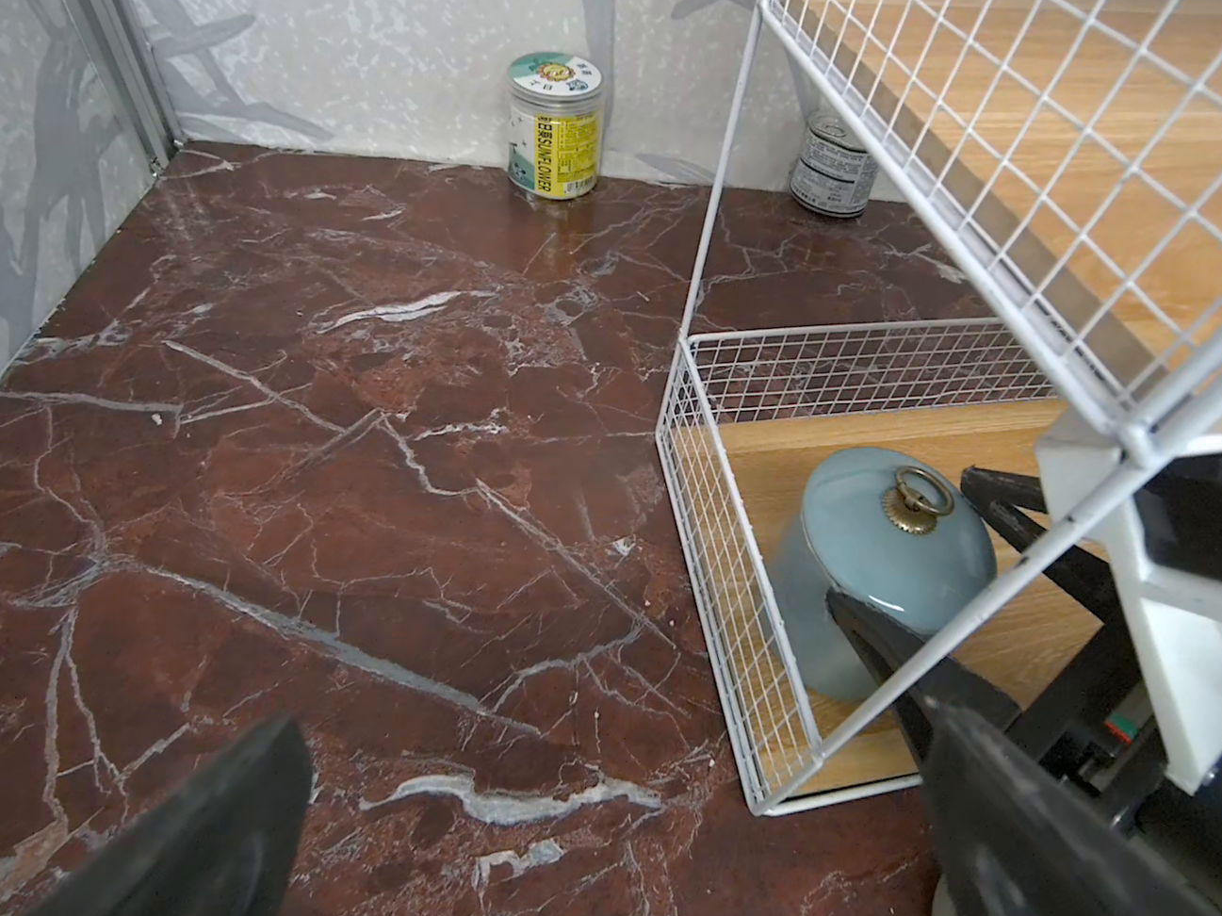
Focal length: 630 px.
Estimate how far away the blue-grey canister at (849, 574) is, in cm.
26.3
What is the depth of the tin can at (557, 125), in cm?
52.3
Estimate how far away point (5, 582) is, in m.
0.304
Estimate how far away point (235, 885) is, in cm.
8.1
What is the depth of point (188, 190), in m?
0.508
